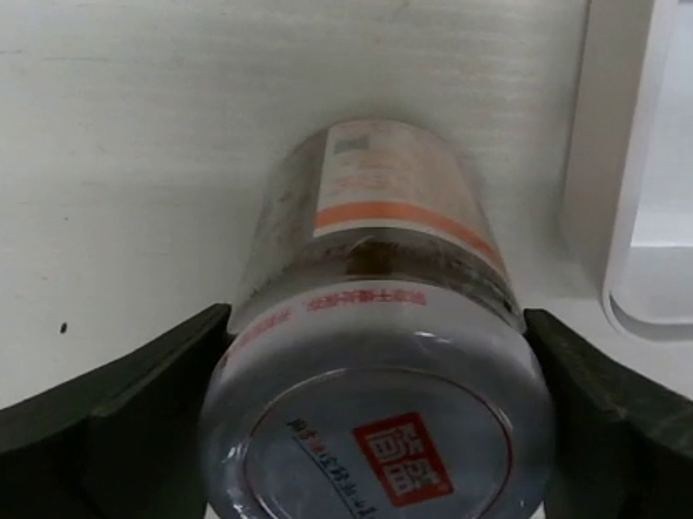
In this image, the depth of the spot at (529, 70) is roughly 7 in.
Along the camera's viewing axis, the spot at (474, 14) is 6 in out.
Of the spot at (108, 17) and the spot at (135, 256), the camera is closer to the spot at (108, 17).
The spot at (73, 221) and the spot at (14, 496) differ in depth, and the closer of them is the spot at (14, 496).
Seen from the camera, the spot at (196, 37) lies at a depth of 6 in.
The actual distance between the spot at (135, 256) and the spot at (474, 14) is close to 5 in.
